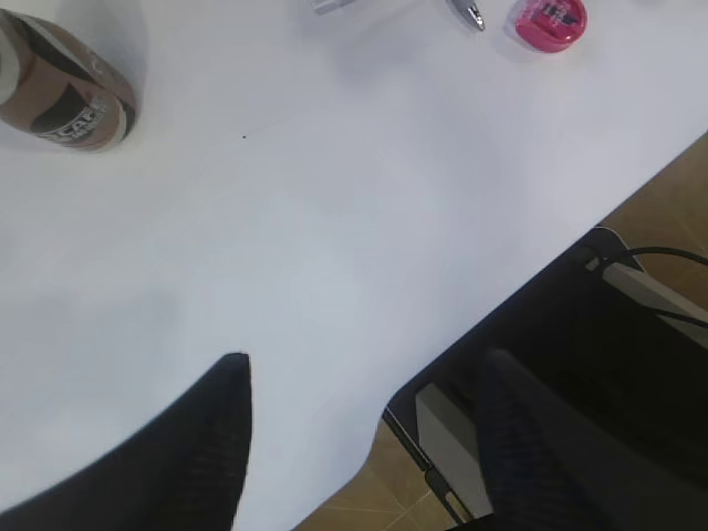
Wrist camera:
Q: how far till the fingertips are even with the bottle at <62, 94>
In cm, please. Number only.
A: 17.7
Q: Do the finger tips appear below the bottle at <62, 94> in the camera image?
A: yes
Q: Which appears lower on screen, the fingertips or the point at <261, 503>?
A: the point at <261, 503>
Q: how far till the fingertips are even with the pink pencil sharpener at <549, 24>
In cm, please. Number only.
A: 27.8
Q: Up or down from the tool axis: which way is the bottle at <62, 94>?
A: up
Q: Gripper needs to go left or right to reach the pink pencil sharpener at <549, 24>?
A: right
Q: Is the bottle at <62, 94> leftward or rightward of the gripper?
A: left
